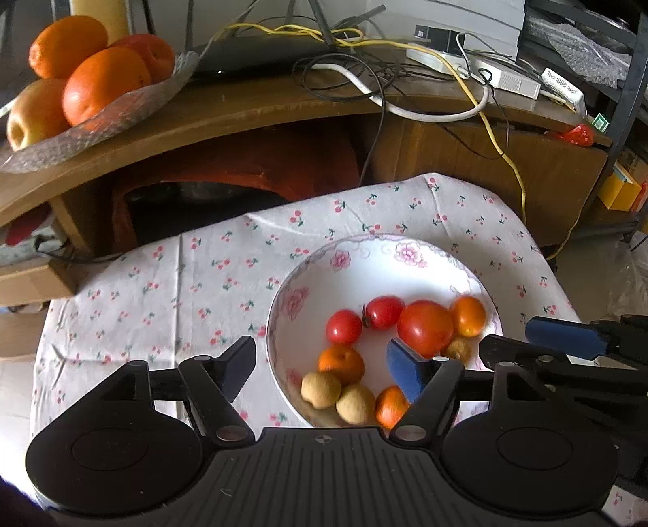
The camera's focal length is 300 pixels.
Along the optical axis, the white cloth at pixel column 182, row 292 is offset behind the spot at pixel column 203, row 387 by 0.191 m.
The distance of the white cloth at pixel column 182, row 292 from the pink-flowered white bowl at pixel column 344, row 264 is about 0.158 m.
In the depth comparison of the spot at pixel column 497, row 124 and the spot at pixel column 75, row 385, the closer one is the spot at pixel column 75, row 385.
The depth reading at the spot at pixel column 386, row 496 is 0.041 m.
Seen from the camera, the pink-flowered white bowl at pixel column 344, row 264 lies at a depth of 0.267 m.
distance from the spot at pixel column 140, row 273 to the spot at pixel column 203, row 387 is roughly 0.262 m
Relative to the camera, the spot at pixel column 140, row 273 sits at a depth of 0.285 m.
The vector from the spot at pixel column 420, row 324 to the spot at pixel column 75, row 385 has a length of 0.315 m.
